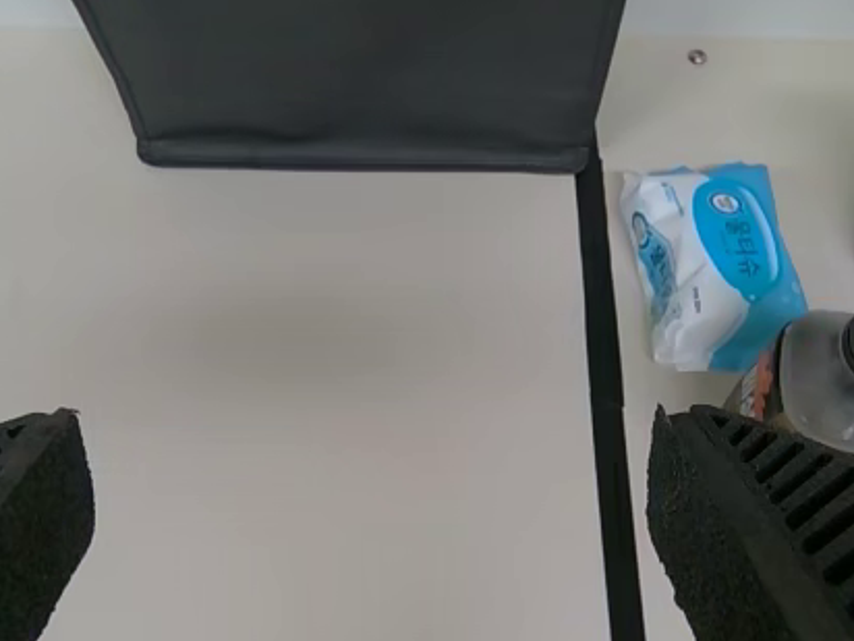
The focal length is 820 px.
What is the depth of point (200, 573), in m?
0.425
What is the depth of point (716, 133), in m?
0.560
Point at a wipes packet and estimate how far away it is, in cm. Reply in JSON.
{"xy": [720, 276], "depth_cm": 44.9}
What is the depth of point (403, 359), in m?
0.480
